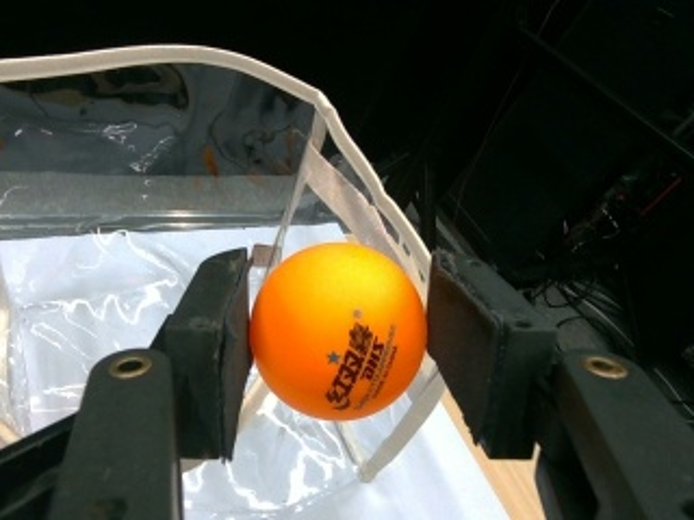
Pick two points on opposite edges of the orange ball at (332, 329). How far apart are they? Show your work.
Physical size ≈ 3.2 cm
Endpoints: (251, 321), (426, 340)
Size in pixels = sqrt((426 - 251)^2 + (340 - 321)^2) = 176 px
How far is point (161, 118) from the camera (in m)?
0.335
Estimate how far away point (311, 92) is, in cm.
30.3
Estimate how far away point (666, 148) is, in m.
0.876
